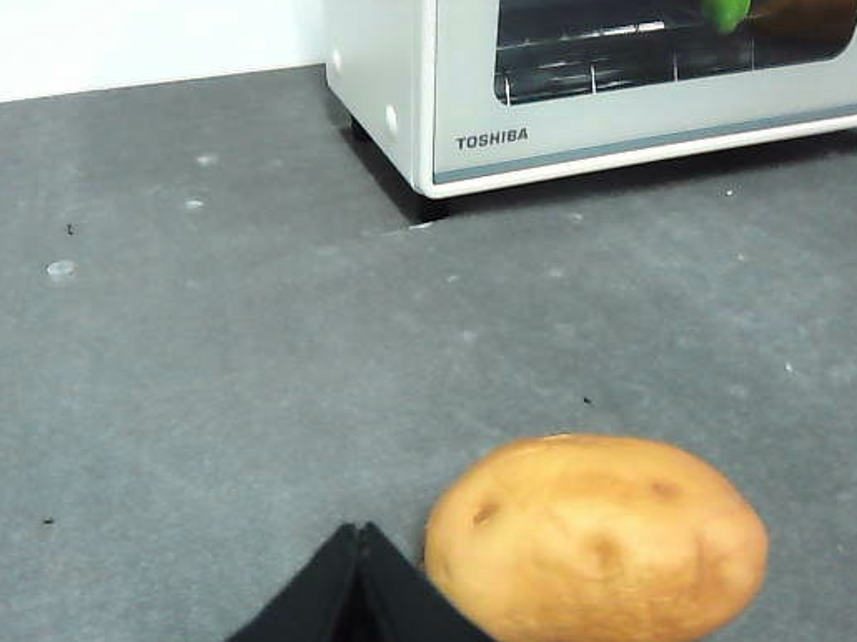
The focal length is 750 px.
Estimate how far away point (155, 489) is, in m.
0.289
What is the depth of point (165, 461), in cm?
30.1
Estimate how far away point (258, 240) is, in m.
0.443
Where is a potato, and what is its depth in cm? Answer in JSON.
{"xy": [594, 544], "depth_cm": 19.9}
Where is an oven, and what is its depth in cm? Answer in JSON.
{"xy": [594, 95], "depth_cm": 40.6}
